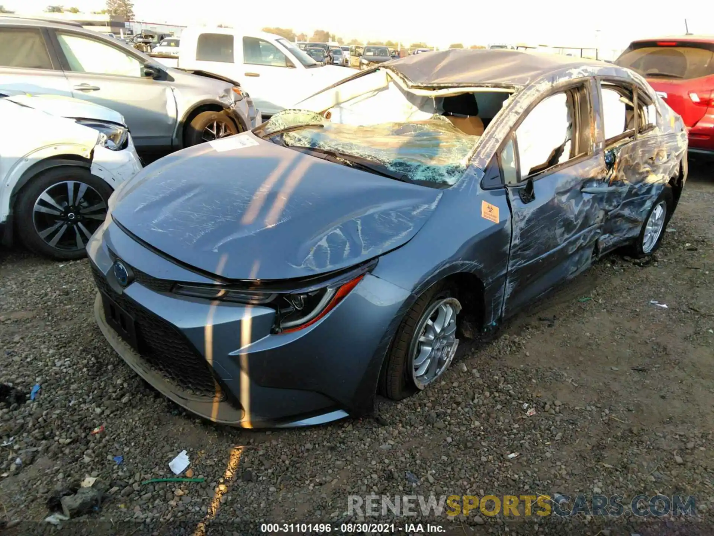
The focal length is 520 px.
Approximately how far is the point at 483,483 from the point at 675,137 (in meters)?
3.52

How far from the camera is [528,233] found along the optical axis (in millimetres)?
2896

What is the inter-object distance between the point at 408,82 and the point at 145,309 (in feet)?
7.73

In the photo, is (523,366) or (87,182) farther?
(87,182)

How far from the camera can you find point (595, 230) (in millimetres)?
3537

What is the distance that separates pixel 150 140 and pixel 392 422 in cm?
513

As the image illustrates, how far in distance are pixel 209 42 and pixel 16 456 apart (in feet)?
28.5

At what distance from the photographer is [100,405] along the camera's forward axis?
2553mm

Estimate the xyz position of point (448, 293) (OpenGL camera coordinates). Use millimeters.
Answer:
(459, -126, -2627)

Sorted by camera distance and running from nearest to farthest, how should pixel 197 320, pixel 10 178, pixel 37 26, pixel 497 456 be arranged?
pixel 197 320 < pixel 497 456 < pixel 10 178 < pixel 37 26

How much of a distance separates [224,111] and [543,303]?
499 centimetres

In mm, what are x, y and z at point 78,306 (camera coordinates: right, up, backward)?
(-1813, -248, -3406)

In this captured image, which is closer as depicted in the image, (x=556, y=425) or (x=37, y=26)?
(x=556, y=425)

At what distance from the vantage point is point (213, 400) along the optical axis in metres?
2.23

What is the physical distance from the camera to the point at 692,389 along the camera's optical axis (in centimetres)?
297

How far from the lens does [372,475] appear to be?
2.27m

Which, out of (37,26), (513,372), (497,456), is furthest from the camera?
(37,26)

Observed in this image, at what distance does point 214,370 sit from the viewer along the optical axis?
209 cm

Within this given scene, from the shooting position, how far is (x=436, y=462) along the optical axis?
7.75ft

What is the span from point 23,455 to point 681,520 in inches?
110

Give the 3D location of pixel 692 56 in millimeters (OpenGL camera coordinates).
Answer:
(4663, 2940, -7273)

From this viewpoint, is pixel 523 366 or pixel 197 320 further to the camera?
pixel 523 366

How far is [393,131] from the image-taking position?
3.46 metres
